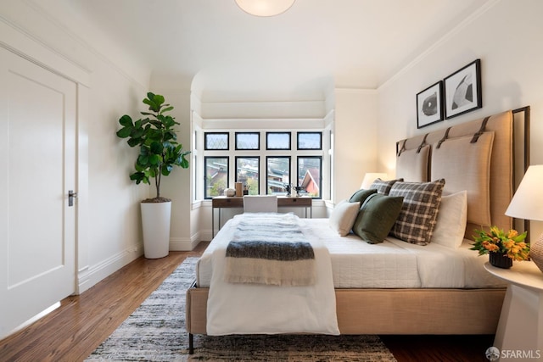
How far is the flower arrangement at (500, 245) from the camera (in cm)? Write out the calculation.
Endpoints: (474, 238), (529, 247)
Actual size ≈ 32.0 cm
Size in pixels = √((529 - 474)² + (247 - 238)²) = 56 px
Focal length ≈ 240 px
Distance from the camera = focal length × actual size / size in pixels = 240 × 32.0 / 56 = 137.1 cm
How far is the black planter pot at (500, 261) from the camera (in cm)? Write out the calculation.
Endpoints: (488, 258), (512, 262)
Actual size ≈ 13.9 cm
Size in pixels = √((512 - 488)² + (262 - 258)²) = 24 px
Distance from the camera = focal length × actual size / size in pixels = 240 × 13.9 / 24 = 139.0 cm
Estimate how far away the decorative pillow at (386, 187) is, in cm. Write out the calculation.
Endpoints: (373, 181), (403, 181)
Actual size ≈ 31.9 cm
Size in pixels = 403 - 373 = 30 px
Distance from the camera = focal length × actual size / size in pixels = 240 × 31.9 / 30 = 255.2 cm
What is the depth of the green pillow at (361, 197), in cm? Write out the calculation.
Endpoints: (348, 201), (377, 189)
Actual size ≈ 30.8 cm
Size in pixels = √((377 - 348)² + (201 - 189)²) = 31 px
Distance from the camera = focal length × actual size / size in pixels = 240 × 30.8 / 31 = 238.5 cm
